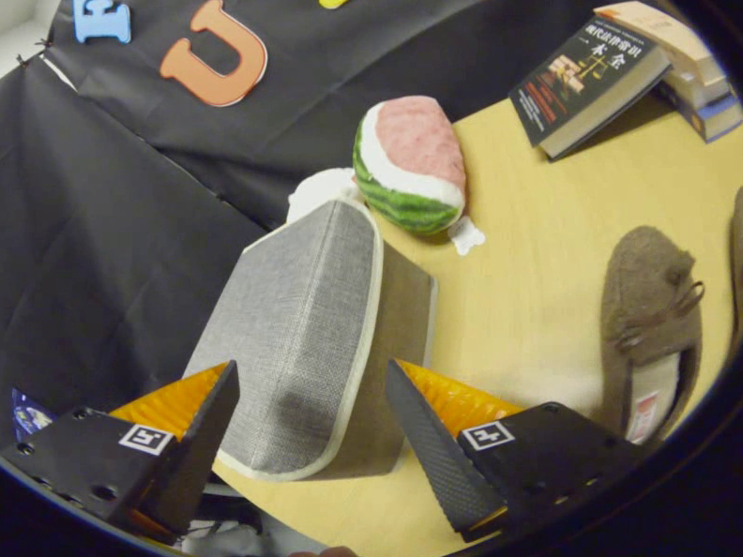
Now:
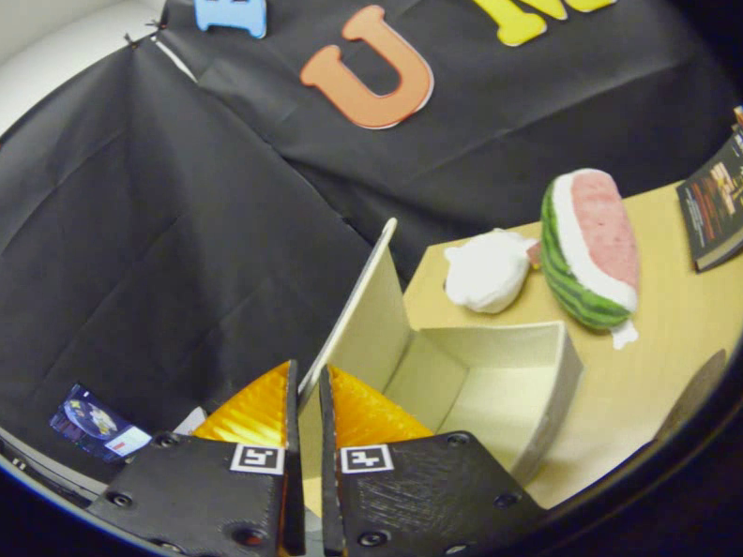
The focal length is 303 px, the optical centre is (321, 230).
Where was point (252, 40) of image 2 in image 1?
[121, 45]
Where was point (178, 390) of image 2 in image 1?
[104, 385]
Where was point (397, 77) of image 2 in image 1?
[237, 56]
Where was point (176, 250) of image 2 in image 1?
[74, 248]
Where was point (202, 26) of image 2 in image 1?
[80, 39]
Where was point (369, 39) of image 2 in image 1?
[211, 28]
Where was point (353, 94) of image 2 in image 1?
[203, 78]
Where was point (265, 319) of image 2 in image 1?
[162, 302]
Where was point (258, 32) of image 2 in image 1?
[125, 37]
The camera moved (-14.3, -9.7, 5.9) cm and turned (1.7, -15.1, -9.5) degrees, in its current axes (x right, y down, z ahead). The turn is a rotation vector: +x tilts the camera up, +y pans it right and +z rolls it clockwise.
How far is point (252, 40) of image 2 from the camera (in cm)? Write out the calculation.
Match in image 1: (121, 45)
Lens distortion: too large to triangulate
Depth: about 76.1 cm
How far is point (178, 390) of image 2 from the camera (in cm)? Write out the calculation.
Match in image 1: (104, 385)
Lens distortion: too large to triangulate
Depth: about 79.7 cm
